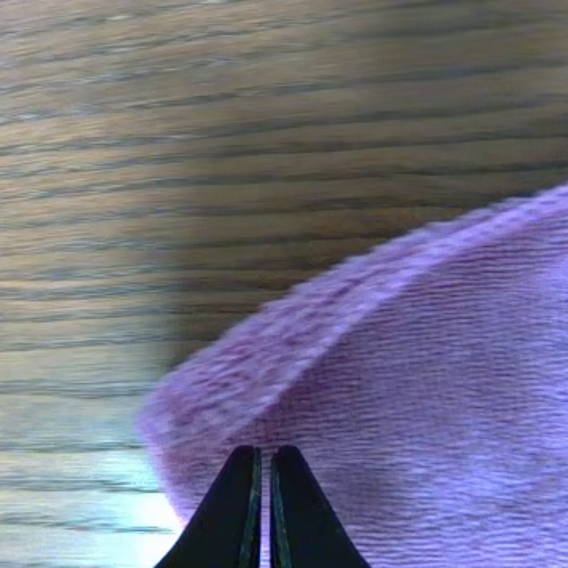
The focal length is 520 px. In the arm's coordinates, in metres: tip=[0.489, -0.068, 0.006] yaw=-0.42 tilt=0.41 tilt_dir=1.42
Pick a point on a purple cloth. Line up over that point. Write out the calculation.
Purple cloth: at (508, 375)
Where the gripper would land: (265, 446)
Gap right in the picture ≈ 0.043 m
Gap up in the picture ≈ 0.020 m
Picture right, in the arm's axes = (cos(yaw), sin(yaw)) = (cos(-0.42), sin(-0.42)) = (0.913, -0.408)
Picture up, in the arm's axes = (-sin(yaw), cos(yaw)) = (0.408, 0.913)
Move = gap right * picture right + gap up * picture up = 0.043 * (0.913, -0.408) + 0.020 * (0.408, 0.913) = (0.047, 0.001) m
New position = tip + move = (0.489, -0.068) + (0.047, 0.001) = (0.536, -0.067) m
Distance to move = sqrt(0.047^2 + 0.001^2) = 0.047 m
Already lined up (within 0.02 m)? 0.047 >= 0.02, so no
